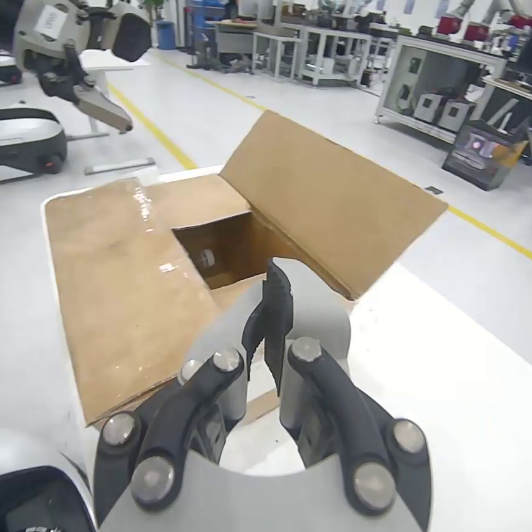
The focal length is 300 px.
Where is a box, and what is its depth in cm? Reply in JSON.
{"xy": [146, 265], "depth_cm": 29.9}
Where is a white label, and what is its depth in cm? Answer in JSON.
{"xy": [51, 21], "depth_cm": 25.4}
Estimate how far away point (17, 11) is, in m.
0.234
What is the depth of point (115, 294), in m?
0.271
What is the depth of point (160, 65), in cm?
452.0
